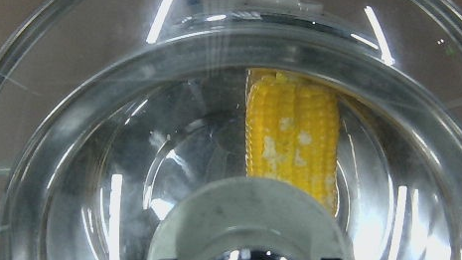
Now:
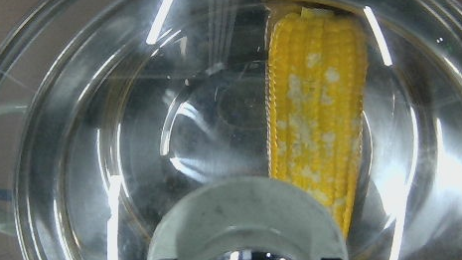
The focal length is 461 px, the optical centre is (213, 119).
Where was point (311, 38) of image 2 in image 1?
[284, 103]
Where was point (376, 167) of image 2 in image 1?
[352, 221]
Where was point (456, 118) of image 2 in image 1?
[423, 179]
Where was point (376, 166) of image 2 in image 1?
[352, 220]
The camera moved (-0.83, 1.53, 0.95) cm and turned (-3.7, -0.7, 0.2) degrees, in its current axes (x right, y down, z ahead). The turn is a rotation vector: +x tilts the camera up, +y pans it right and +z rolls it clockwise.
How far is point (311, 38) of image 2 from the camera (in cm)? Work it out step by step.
Same point in image 1: (284, 103)
Lens distortion: small
Without the rotation = (284, 103) rotated by (3.7, 0.7, -0.2) degrees = (290, 73)
Parallax in y = 73 - 38 = 35 px
Pixels from centre = 73 - 119 = -46 px
Depth = (focal length * move down - pixels from centre * move ahead) / parallax = (461 * 1.53 - (-46) * 0.95) / 35 = (705.33 - (-43.7)) / 35 = 749.03 / 35 = 21.4 cm
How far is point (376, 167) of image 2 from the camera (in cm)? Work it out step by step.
Same point in image 1: (352, 221)
Lens distortion: small
Without the rotation = (352, 221) rotated by (3.7, 0.7, -0.2) degrees = (357, 190)
Parallax in y = 190 - 167 = 23 px
Pixels from centre = 190 - 119 = 71 px
Depth = (focal length * move down - pixels from centre * move ahead) / parallax = (461 * 1.53 - 71 * 0.95) / 23 = (705.33 - 67.45) / 23 = 637.88 / 23 = 27.7 cm
